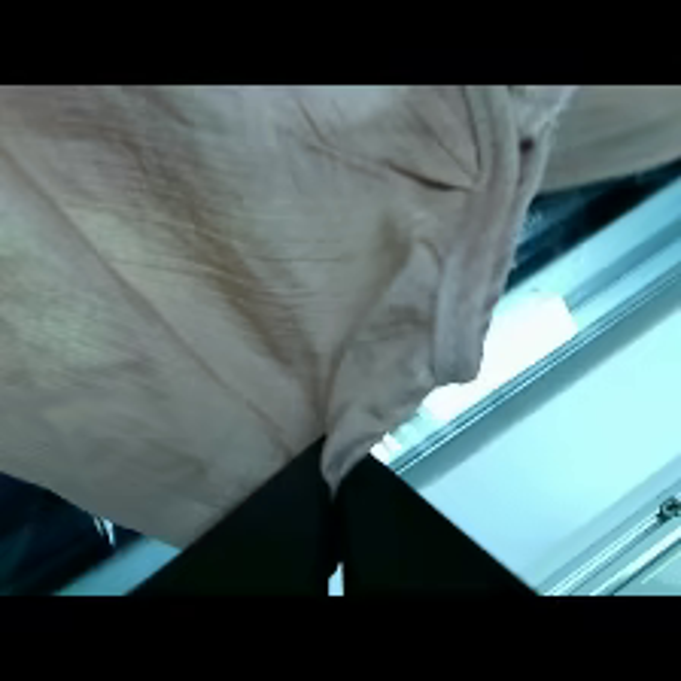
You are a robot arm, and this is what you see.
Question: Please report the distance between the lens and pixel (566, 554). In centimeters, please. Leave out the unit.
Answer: 28.8

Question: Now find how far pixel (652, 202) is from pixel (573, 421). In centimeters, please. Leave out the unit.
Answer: 8.2

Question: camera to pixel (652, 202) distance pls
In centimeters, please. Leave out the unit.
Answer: 25.2

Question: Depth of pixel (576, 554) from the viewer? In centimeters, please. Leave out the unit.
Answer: 29.0

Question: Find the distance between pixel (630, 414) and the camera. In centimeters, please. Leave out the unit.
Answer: 27.8

